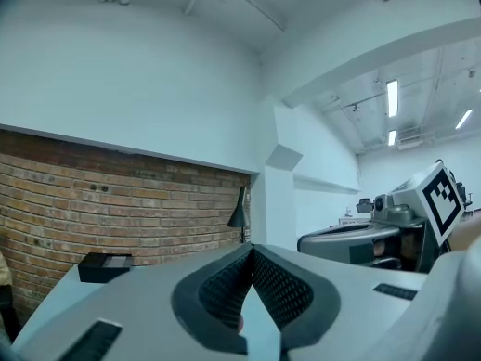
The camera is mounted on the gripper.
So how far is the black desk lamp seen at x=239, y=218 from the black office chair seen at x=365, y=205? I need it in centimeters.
427.2
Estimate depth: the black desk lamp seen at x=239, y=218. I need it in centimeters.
78.6
